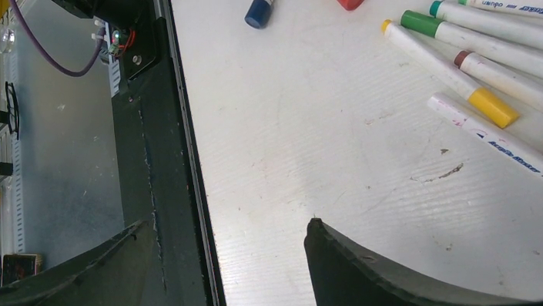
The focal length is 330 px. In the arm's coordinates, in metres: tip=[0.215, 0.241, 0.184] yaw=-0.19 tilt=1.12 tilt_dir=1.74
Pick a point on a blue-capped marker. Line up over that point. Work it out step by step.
Blue-capped marker: pixel (260, 18)
Where the gripper would land: (347, 226)
Offset right in the picture ≈ -0.074 m
Offset up in the picture ≈ 0.213 m
Picture right, in the arm's axes = (cos(yaw), sin(yaw)) = (cos(-0.19), sin(-0.19)) = (0.982, -0.189)
Picture up, in the arm's axes = (-sin(yaw), cos(yaw)) = (0.189, 0.982)
Move = offset right × picture right + offset up × picture up = -0.074 × (0.982, -0.189) + 0.213 × (0.189, 0.982) = (-0.032, 0.223) m
New position = tip + move = (0.215, 0.241) + (-0.032, 0.223) = (0.183, 0.464) m
Length of the move = √((-0.032)² + 0.223²) = 0.225 m
Lined up before moving (within 0.02 m)? 0.225 ≥ 0.02, so no
